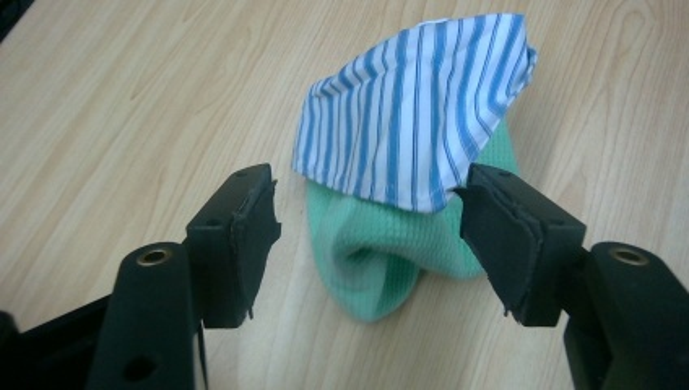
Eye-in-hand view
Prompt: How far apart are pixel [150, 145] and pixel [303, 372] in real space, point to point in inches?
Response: 7.2 inches

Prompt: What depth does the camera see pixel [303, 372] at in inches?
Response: 6.8 inches

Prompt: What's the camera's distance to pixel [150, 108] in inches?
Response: 10.1 inches

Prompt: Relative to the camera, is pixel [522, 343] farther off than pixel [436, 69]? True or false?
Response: True

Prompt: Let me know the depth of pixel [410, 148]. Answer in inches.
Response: 4.7 inches

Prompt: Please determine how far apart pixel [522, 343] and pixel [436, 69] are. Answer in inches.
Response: 4.9 inches

